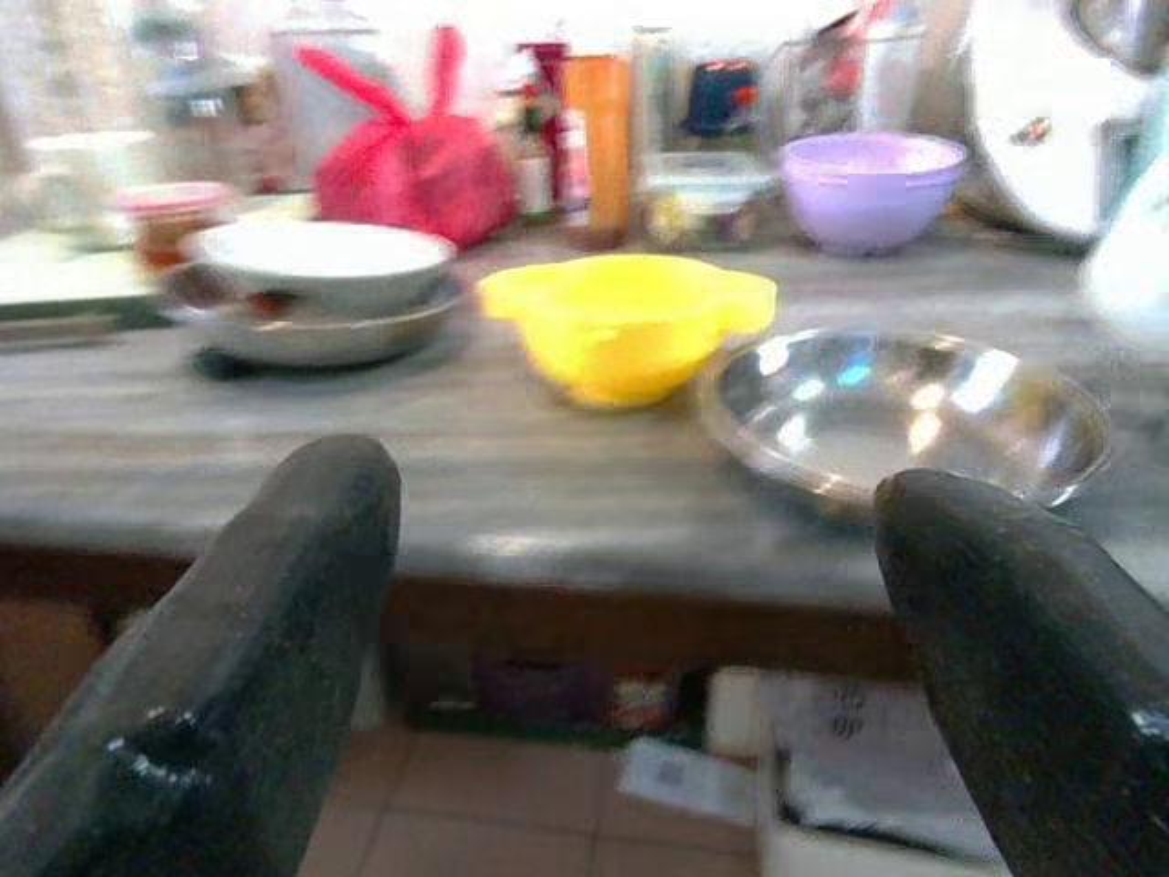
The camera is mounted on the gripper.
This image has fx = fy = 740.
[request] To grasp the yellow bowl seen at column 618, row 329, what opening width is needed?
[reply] 12.0 centimetres
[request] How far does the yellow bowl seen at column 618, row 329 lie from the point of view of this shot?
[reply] 34.6 centimetres
